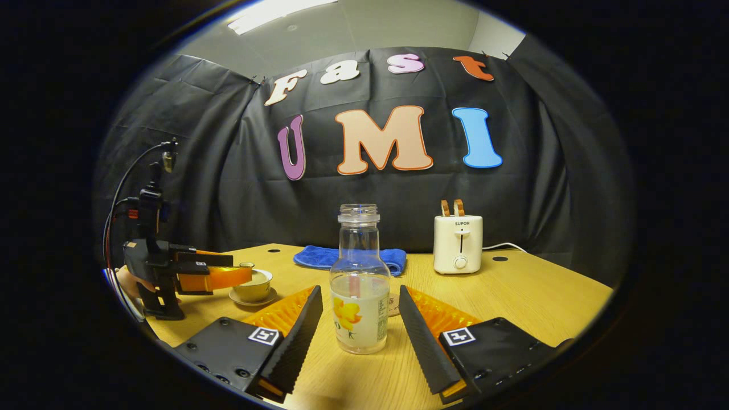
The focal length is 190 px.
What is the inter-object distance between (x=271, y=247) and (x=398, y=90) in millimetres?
997

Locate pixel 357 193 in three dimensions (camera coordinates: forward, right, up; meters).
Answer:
(0.706, -0.027, 0.072)

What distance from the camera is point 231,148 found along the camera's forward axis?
101.0cm

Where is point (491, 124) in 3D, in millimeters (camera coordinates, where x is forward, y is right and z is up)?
(512, 499, 377)

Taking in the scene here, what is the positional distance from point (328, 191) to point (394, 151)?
32.5cm

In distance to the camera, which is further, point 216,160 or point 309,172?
point 216,160

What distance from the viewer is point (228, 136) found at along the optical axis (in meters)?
0.974

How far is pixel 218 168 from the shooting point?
0.980 m

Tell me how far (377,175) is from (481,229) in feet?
1.416

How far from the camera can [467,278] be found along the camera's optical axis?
1.184ft

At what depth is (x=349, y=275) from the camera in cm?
13.9

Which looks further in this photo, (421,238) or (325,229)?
(325,229)

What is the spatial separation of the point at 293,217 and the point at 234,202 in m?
0.539

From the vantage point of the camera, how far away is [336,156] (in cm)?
72.9

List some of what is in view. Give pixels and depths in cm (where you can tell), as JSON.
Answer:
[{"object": "water bottle", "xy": [360, 285]}, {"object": "cup", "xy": [254, 285], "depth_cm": 24.5}]

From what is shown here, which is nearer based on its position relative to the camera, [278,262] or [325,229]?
[278,262]

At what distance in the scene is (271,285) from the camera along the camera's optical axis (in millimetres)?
350

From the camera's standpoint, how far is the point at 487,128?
52.1 cm
